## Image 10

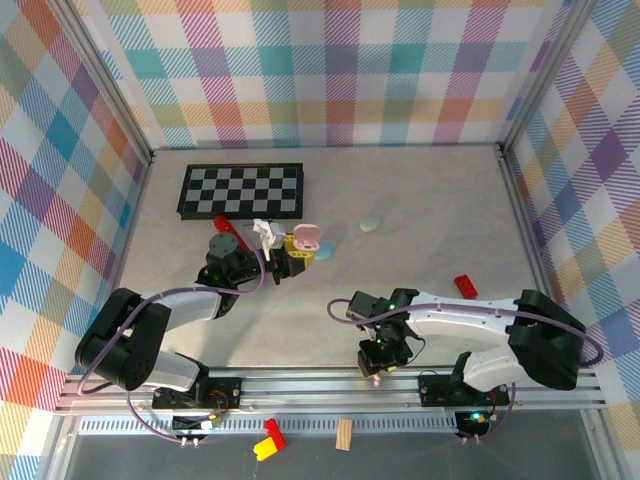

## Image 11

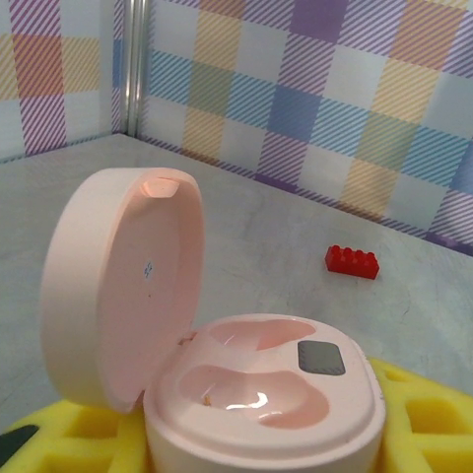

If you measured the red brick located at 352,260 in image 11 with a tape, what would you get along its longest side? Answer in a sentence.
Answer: Taking its longest dimension, the red brick located at 352,260 in image 11 measures about 2.7 in.
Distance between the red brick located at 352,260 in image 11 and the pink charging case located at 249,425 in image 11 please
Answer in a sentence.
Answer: Going straight from the red brick located at 352,260 in image 11 to the pink charging case located at 249,425 in image 11 covers 17.9 in.
